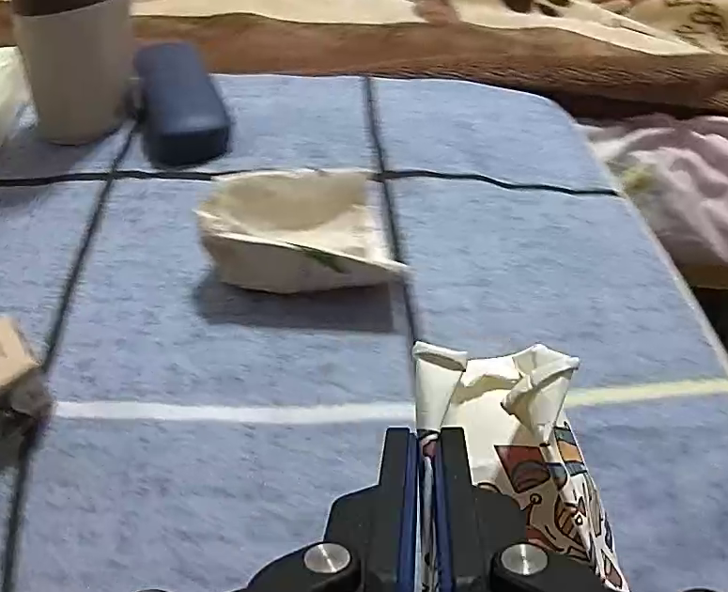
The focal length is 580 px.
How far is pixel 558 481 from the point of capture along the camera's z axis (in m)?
0.120

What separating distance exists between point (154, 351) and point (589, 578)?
205mm

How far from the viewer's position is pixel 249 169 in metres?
0.325

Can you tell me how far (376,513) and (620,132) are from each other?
57.9 cm

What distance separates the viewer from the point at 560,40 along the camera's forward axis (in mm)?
693

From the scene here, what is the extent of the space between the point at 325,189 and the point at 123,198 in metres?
0.118

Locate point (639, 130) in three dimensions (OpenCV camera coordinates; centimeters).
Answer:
(29.8, -18.4, 56.4)

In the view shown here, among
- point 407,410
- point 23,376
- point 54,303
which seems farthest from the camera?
point 54,303

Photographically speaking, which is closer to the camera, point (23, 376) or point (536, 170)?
point (23, 376)

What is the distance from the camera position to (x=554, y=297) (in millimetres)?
276

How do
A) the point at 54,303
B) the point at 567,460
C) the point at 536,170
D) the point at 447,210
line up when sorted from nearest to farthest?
1. the point at 567,460
2. the point at 54,303
3. the point at 447,210
4. the point at 536,170

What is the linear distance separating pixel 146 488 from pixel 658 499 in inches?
7.81

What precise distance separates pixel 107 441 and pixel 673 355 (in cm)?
25.8

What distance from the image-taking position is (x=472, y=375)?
0.408 feet

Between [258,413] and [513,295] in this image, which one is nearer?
[258,413]

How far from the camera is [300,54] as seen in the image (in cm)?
56.0

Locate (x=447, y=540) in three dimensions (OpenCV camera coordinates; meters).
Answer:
(0.012, 0.038, 0.084)

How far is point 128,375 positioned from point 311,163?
6.61 inches

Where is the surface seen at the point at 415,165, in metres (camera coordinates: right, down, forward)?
(0.031, -0.079, 0.346)

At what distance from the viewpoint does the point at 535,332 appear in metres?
0.260

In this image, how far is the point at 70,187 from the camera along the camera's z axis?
30.9 cm

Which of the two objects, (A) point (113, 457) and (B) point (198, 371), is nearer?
(A) point (113, 457)

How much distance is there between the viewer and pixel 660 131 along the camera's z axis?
565 mm
